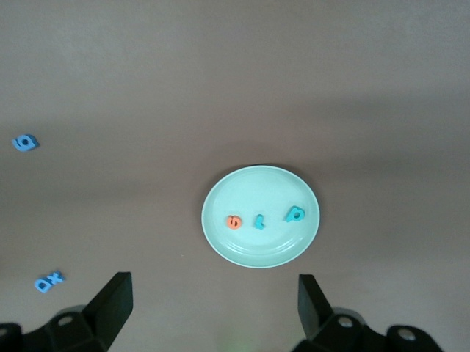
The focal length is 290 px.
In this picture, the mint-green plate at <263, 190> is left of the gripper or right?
right
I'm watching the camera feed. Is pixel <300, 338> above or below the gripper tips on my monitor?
below
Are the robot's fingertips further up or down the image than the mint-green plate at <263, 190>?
down
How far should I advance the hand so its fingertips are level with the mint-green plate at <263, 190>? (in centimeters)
about 31.8 cm
